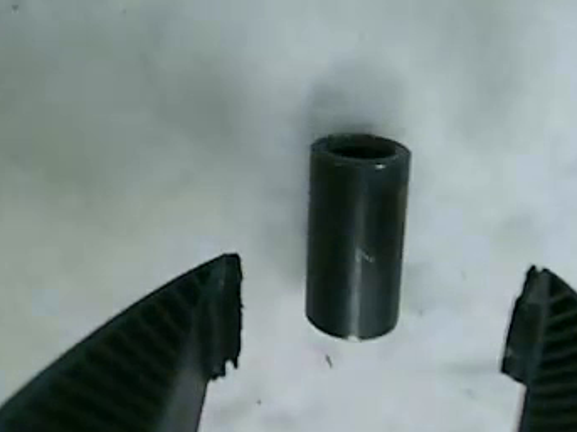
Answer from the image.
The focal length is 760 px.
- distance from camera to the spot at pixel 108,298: 0.159 m.
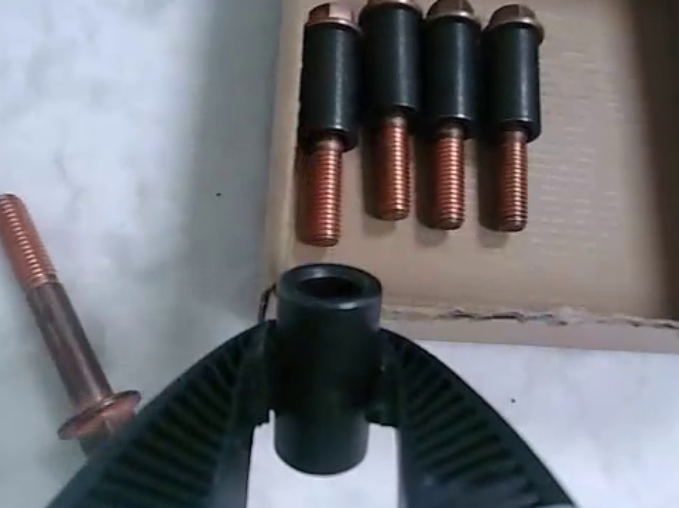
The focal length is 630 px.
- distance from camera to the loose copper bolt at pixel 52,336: 0.173 m.
